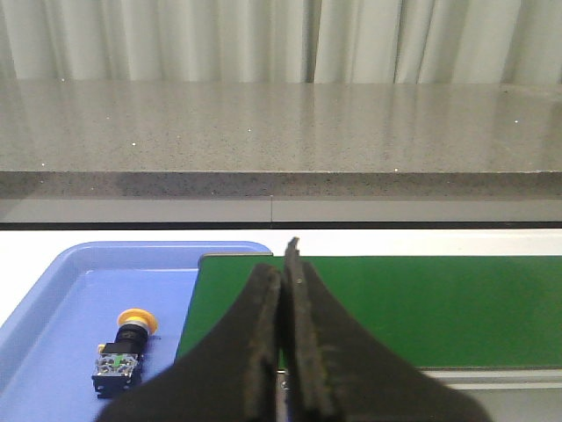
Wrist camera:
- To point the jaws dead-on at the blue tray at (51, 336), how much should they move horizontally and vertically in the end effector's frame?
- 8.9 in left, 8.5 in down
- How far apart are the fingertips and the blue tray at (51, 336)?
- 16.2 in
